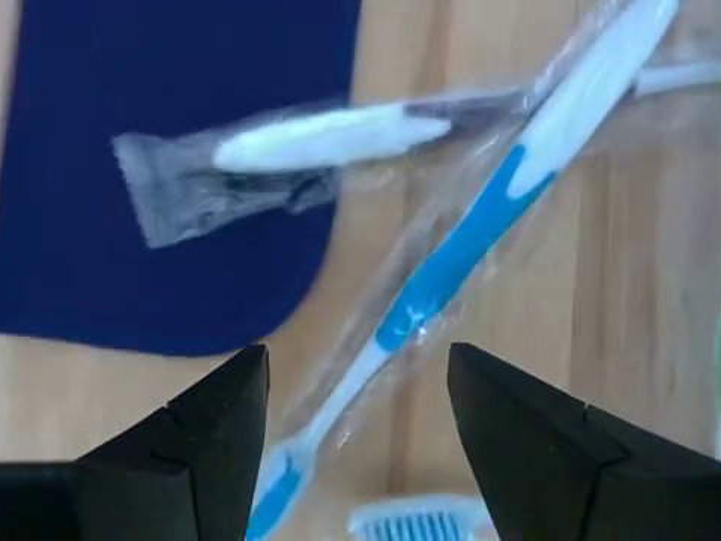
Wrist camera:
Swiping on a touchscreen showing this image from the white toothbrush @ (329, 136) straight over to the blue-and-white toothbrush @ (469, 257), would the swipe go left or right? Answer: Right
Answer true or false: the white toothbrush @ (329, 136) is to the left of the blue-and-white toothbrush @ (469, 257). Answer: True
